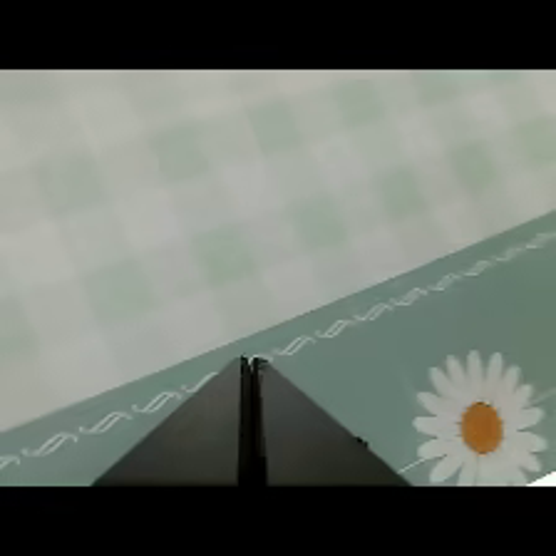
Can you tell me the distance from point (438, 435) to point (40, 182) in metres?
0.321

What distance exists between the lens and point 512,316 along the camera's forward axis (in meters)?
0.464

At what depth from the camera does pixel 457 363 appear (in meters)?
0.443

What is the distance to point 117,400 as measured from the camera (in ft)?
1.202

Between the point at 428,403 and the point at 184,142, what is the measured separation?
0.252 meters

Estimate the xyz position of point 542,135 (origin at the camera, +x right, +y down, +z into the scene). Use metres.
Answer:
(0.240, -0.129, 0.505)

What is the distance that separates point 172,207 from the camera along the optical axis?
395 mm

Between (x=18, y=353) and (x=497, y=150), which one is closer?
(x=18, y=353)

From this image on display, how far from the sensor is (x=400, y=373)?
1.404 ft

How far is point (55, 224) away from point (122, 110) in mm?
90

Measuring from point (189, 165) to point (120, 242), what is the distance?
7.2cm

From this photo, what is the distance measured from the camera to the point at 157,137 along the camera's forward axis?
1.311ft

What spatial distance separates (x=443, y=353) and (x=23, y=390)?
0.948 ft

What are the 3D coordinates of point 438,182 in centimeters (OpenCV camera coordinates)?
(13.9, -8.2, 46.4)

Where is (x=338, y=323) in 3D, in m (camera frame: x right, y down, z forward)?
(0.056, 0.026, 0.419)

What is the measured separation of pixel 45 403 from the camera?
353 mm

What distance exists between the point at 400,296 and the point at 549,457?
0.565 ft

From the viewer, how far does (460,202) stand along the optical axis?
1.533ft

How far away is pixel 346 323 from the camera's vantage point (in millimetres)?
421

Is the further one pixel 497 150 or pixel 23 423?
pixel 497 150
